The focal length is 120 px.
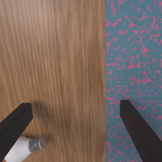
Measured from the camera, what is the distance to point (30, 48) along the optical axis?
131mm

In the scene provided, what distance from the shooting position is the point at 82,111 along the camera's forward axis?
152mm

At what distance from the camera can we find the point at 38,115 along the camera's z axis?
0.156m

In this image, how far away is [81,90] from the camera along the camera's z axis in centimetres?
14.3

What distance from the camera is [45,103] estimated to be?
151mm

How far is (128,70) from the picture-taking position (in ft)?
0.438

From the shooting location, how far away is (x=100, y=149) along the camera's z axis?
0.168 meters

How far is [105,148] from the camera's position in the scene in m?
0.167

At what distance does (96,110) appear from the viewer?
5.91 inches
